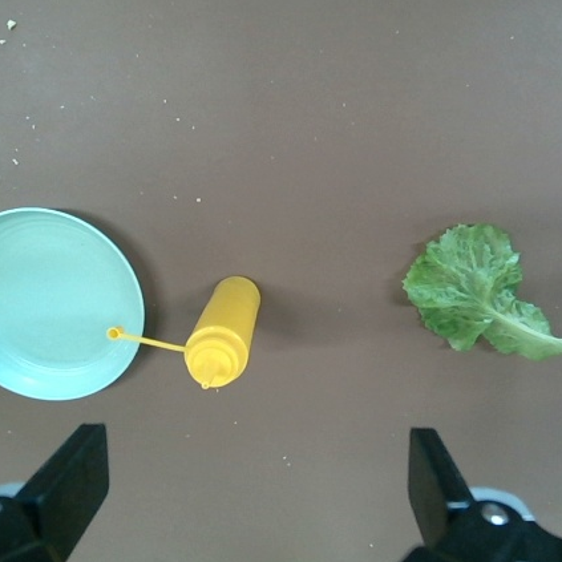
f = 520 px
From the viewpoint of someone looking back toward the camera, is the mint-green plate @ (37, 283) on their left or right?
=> right
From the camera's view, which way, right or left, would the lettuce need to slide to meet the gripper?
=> left
